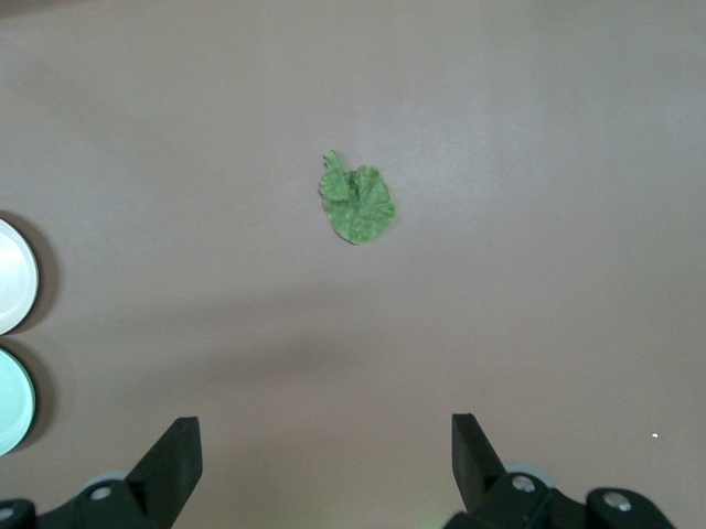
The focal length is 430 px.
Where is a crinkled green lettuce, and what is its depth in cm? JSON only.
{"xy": [357, 203], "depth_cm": 65.1}
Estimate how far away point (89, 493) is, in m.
0.10
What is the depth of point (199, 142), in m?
0.64
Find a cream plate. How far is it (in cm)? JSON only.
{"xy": [13, 277], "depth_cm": 64.4}
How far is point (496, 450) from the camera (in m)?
0.70
